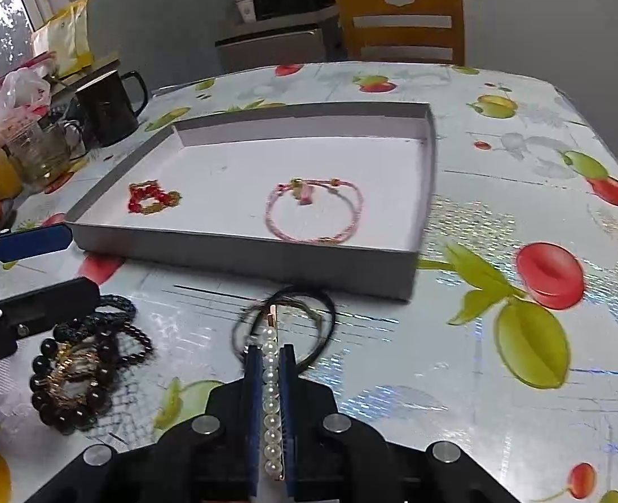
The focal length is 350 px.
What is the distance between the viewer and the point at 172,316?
0.654 ft

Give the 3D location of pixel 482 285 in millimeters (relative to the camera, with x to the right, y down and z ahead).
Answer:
(99, 18, 179)

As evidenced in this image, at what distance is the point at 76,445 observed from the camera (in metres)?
0.14

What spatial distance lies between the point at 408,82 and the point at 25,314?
0.50 meters

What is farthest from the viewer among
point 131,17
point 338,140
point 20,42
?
point 20,42

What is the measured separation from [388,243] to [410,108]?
0.488ft

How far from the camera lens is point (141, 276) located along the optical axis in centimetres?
23.3

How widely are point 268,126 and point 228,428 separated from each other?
1.046 ft

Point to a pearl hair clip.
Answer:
(270, 411)

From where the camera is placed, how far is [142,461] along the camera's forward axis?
0.06 meters

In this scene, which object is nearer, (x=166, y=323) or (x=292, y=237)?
(x=166, y=323)

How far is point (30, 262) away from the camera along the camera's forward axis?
28.4cm

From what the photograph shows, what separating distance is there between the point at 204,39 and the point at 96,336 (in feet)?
5.45

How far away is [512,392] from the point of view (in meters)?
0.13

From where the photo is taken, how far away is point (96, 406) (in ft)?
0.49

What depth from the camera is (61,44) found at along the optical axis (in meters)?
0.78

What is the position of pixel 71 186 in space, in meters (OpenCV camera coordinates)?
(-0.341, -0.102, 0.414)

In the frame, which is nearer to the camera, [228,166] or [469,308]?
[469,308]
